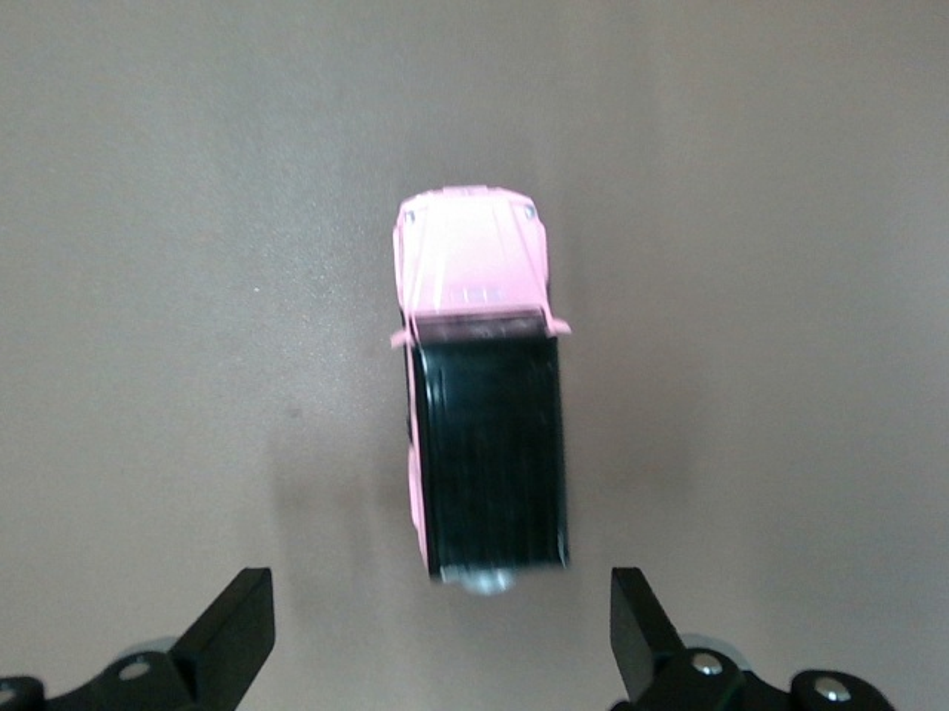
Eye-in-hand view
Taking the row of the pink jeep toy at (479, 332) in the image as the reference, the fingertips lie below it.
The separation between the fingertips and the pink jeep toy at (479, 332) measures 3 in.
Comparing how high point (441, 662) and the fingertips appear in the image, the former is lower.
